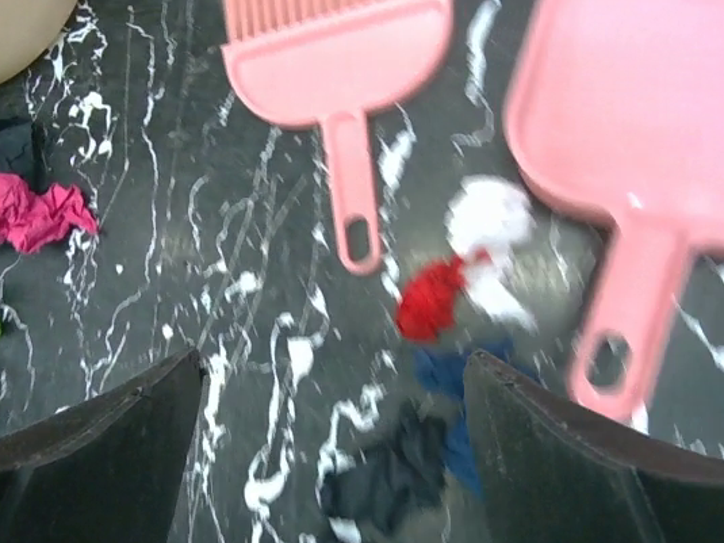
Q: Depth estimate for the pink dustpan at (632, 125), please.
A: Approximately 24.3 cm
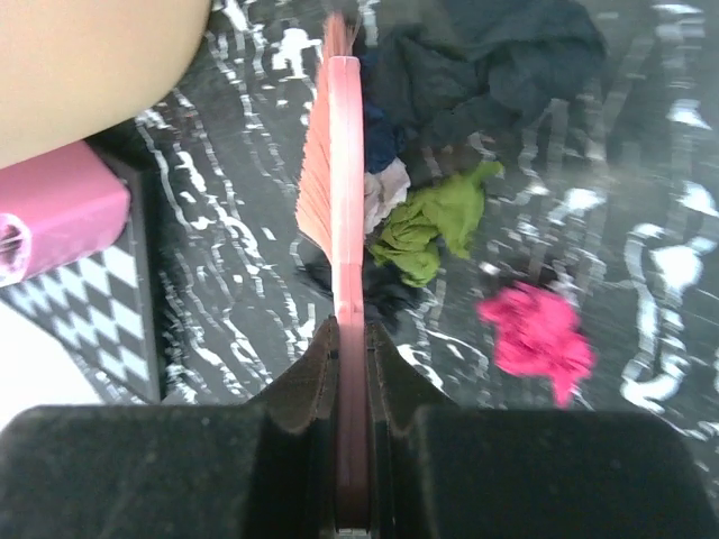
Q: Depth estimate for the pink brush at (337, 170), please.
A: Approximately 13.4 cm
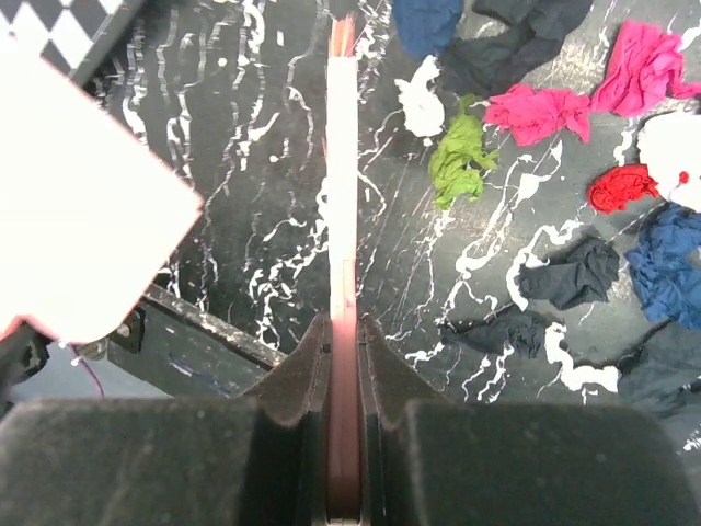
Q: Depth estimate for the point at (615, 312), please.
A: Approximately 31.8 cm
